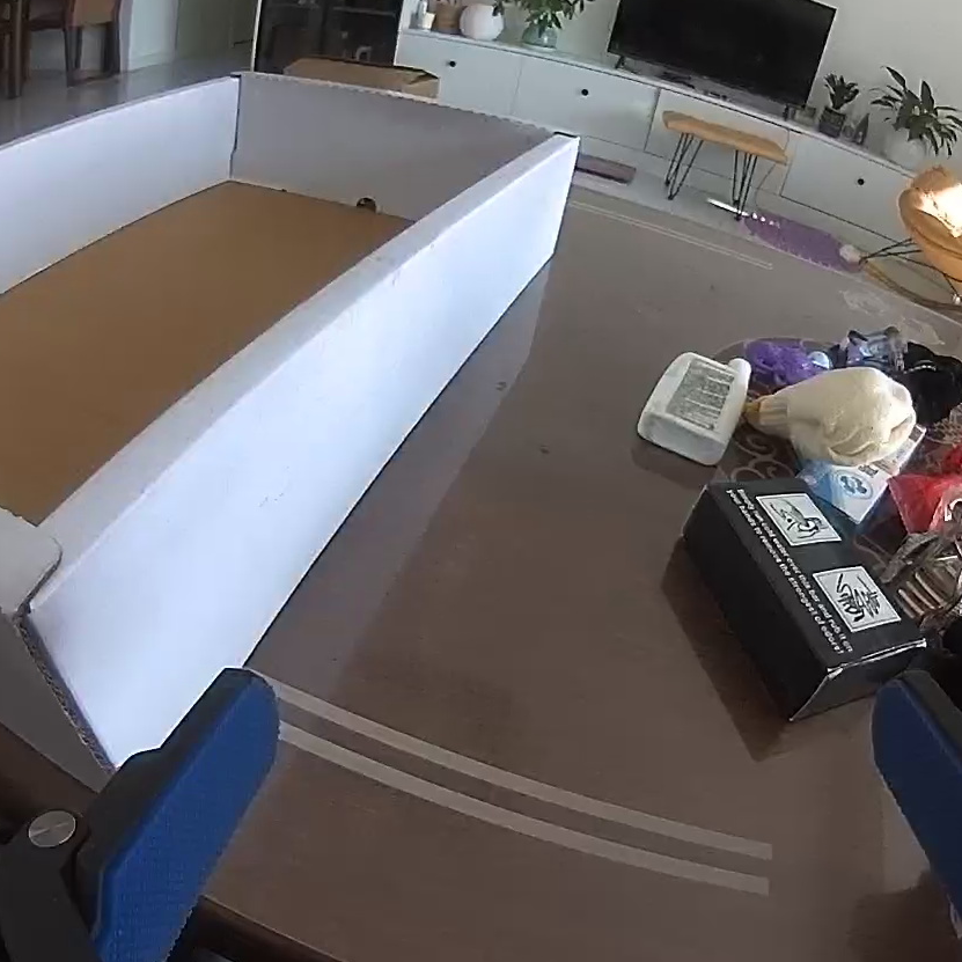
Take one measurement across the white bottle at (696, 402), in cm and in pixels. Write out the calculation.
Physical span ~ 4.9 cm
Edge pixels: (656, 386), (738, 419)
Apparent span = sqrt((738 - 656)**2 + (419 - 386)**2) = 88 px
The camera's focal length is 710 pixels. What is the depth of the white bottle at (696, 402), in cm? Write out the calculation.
Depth = focal length * physical span / apparent span = 710 * 4.9 / 88 = 39.5 cm
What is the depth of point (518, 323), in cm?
44.9
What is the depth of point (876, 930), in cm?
18.8
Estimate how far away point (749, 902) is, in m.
0.19
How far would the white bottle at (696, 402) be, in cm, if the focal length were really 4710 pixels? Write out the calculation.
Depth = focal length * physical span / apparent span = 4710 * 4.9 / 88 = 262.3 cm
